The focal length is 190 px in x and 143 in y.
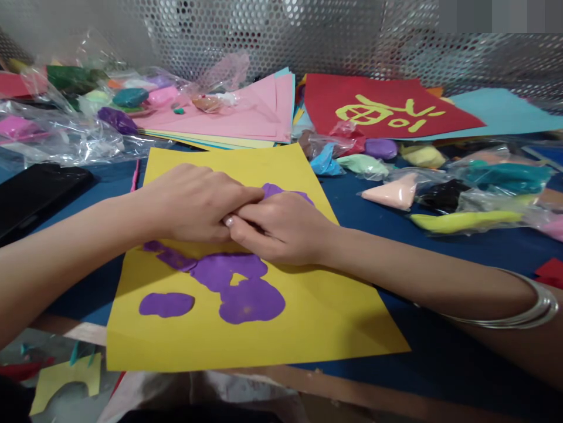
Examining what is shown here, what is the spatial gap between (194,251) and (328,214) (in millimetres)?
151

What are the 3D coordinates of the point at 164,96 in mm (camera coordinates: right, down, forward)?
(-221, -296, 318)

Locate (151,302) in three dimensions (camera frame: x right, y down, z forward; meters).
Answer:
(-0.099, 0.094, 0.122)

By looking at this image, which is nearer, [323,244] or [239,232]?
[239,232]

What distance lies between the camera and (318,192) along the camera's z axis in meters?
0.24

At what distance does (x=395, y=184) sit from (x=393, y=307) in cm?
16.4

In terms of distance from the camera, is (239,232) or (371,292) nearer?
(239,232)

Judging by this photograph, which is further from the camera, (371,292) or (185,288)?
(371,292)

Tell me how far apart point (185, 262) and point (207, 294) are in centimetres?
3.9

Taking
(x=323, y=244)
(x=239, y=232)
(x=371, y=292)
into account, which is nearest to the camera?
(x=239, y=232)

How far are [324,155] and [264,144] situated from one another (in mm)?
90

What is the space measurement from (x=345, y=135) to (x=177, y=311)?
0.34m

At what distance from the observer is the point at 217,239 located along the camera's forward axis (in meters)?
0.13

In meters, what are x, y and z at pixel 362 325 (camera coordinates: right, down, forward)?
(0.057, 0.112, 0.160)

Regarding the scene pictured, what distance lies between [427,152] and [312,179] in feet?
0.60

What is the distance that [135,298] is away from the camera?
12.0 cm

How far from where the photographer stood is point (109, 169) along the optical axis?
7.85 inches

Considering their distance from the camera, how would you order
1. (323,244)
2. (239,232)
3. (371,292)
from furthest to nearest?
(371,292) > (323,244) > (239,232)

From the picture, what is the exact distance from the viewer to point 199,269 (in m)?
0.15

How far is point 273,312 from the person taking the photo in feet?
0.47

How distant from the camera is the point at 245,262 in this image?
0.540 ft

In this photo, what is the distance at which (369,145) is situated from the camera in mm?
322

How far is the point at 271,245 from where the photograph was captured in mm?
130
